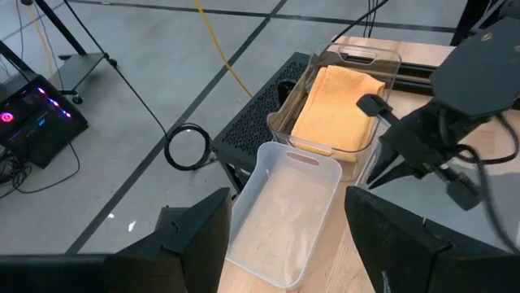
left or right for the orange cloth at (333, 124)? Right
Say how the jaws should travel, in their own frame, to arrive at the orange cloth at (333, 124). Right 12.0 cm, down 6.9 cm, forward 37.7 cm
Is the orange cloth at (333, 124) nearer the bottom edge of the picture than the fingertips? No
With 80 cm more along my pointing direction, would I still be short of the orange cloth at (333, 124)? No
